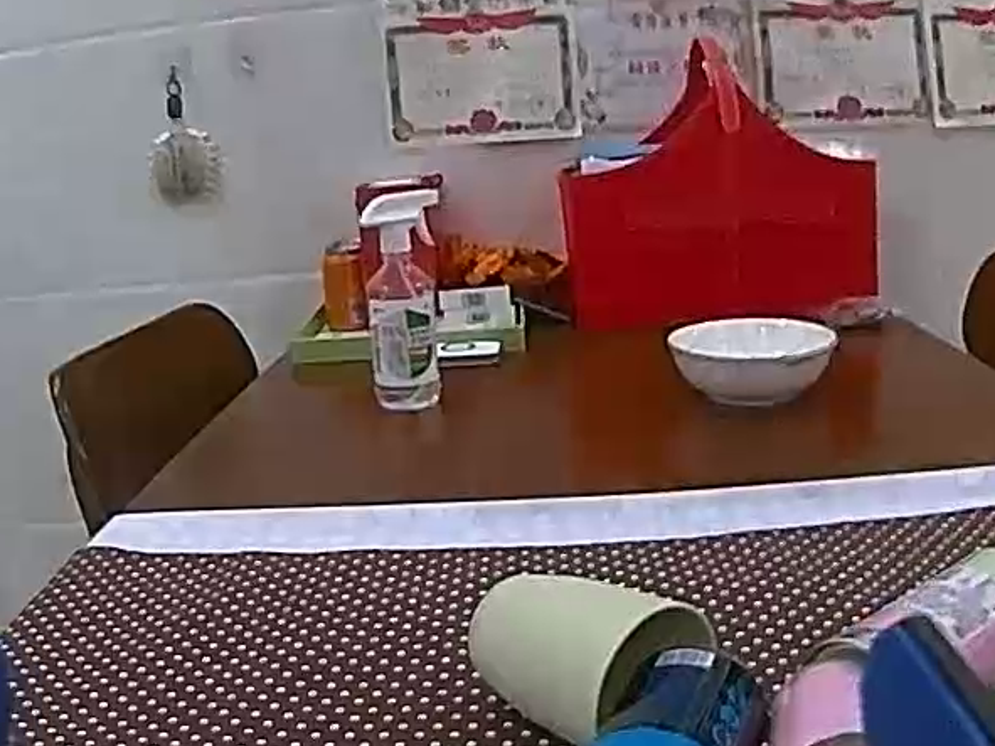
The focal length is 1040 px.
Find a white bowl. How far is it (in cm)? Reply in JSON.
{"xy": [753, 361], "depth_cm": 92.2}
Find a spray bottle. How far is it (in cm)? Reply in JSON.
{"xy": [403, 310], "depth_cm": 103.1}
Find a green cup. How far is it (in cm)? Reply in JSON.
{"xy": [576, 647], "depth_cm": 43.2}
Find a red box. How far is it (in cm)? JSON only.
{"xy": [719, 226], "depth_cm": 129.5}
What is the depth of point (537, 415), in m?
0.995
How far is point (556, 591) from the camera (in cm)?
47.4
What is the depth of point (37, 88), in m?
1.532
